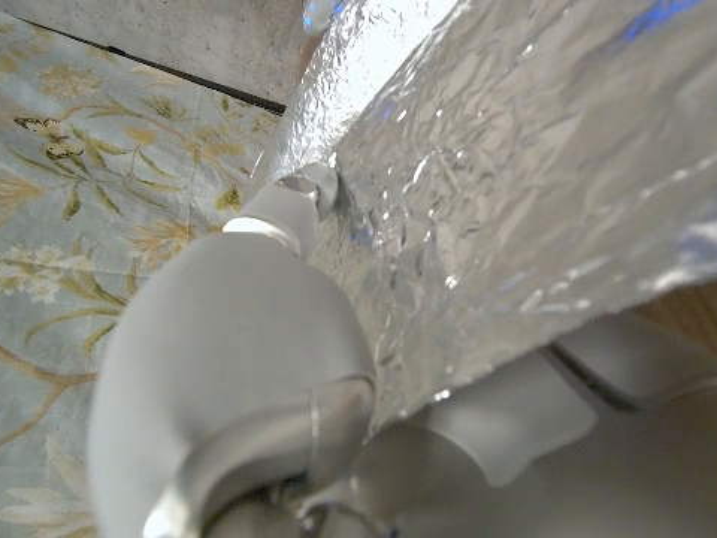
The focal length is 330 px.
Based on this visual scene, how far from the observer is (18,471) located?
0.314 m

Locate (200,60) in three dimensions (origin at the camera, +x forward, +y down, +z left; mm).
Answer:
(794, -429, 349)

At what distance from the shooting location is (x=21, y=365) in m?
0.356

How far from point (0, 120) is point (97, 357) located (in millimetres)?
357

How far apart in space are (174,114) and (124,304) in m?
0.367

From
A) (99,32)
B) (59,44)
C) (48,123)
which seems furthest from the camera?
(99,32)

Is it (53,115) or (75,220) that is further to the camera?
(53,115)

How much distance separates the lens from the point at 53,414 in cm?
34.6

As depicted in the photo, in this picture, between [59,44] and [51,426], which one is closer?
[51,426]

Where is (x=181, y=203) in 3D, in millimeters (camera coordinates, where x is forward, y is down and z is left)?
(562, -95, 279)

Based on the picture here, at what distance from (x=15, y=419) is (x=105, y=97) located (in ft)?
1.571

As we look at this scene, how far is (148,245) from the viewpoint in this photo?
1.623 ft

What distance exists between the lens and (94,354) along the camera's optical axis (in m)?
0.391

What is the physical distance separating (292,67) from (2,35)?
0.473 metres

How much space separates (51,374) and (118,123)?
0.393 metres

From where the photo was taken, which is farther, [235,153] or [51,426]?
[235,153]

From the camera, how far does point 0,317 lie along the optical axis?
1.220 ft

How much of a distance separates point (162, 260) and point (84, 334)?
124mm

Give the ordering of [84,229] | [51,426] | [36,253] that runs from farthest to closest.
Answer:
[84,229]
[36,253]
[51,426]

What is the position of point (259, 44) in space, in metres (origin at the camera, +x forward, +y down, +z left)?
(0.776, -0.459, 0.216)

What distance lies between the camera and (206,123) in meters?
0.669

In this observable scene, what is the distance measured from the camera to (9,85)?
1.760 ft

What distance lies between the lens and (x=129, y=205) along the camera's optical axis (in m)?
0.517
